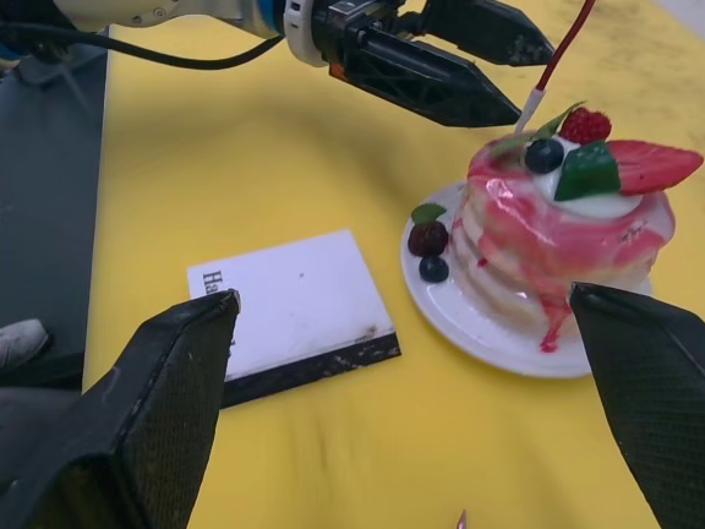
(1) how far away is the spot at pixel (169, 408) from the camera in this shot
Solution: About 6.9 cm.
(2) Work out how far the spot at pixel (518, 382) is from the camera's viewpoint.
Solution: About 20.9 cm.
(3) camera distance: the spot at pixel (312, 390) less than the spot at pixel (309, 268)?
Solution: Yep.
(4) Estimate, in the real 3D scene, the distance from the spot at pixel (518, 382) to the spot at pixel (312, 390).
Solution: About 9.0 cm.
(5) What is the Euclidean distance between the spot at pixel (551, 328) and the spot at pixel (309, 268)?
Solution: About 11.5 cm.
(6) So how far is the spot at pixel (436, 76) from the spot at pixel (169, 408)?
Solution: About 16.7 cm.
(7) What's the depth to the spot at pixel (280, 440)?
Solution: About 19.1 cm.
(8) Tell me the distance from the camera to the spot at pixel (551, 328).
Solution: About 19.8 cm.
